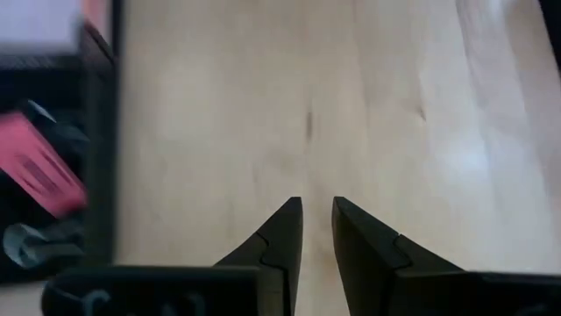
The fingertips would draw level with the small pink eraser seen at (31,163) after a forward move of 0.025 m.
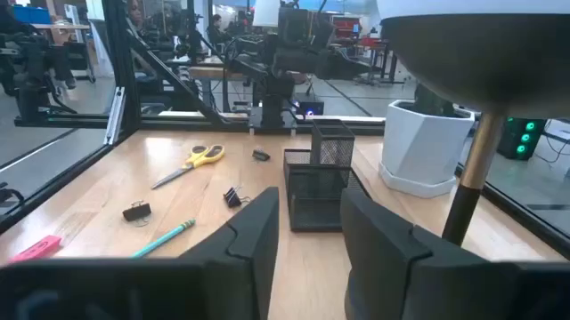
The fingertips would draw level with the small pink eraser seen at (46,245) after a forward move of 0.177 m.
